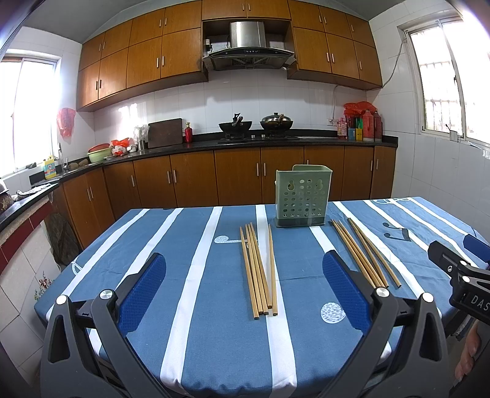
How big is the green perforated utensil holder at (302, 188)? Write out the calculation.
Physical span ≈ 15.1 cm
Opposite edges: (303, 164), (303, 225)
Apparent span = 225 − 164 = 61 px
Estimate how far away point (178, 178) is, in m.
1.516
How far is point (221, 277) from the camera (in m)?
0.301
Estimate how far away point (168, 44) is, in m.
1.253
